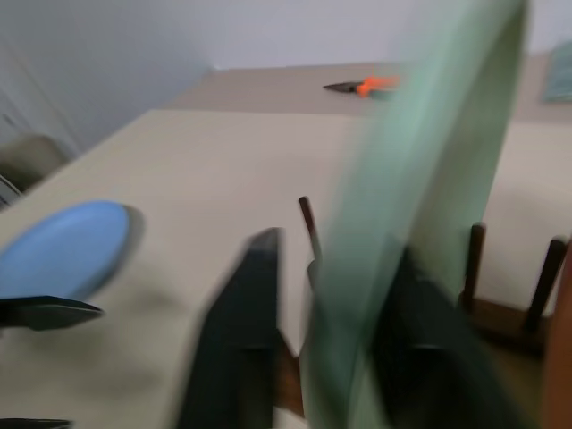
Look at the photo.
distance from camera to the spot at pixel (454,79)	7.3 centimetres.
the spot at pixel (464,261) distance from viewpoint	18.4 centimetres.
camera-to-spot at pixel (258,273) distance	7.1 centimetres.
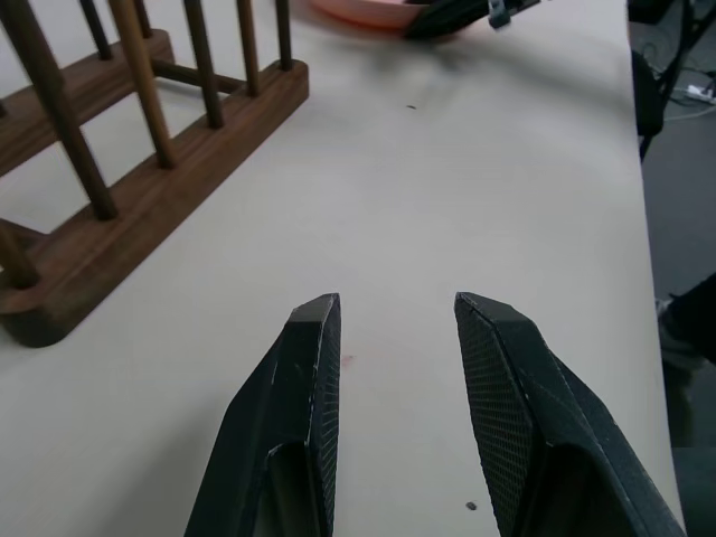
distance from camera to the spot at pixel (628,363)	16.8 centimetres.
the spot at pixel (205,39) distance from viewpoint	19.1 centimetres.
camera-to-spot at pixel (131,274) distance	17.8 centimetres.
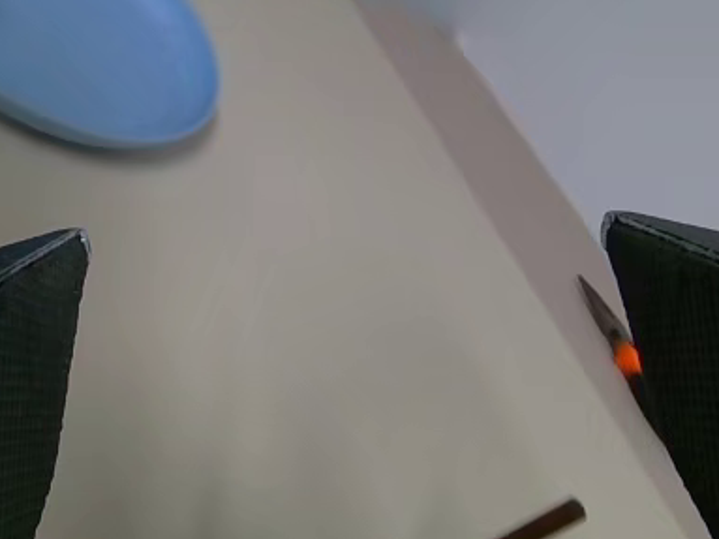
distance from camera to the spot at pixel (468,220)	58.7 centimetres.
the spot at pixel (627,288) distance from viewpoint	10.3 centimetres.
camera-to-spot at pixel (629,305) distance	10.2 centimetres.
